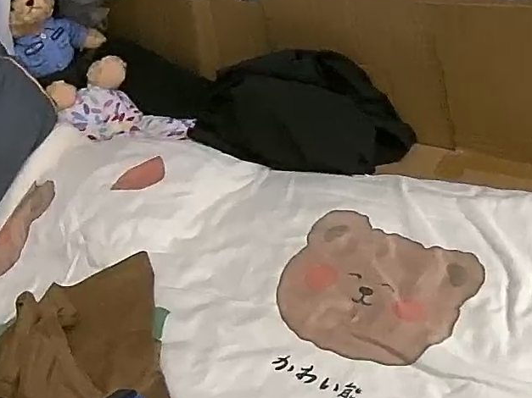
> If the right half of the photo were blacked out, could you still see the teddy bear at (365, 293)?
No.
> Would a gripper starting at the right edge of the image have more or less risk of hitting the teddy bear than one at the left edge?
More.
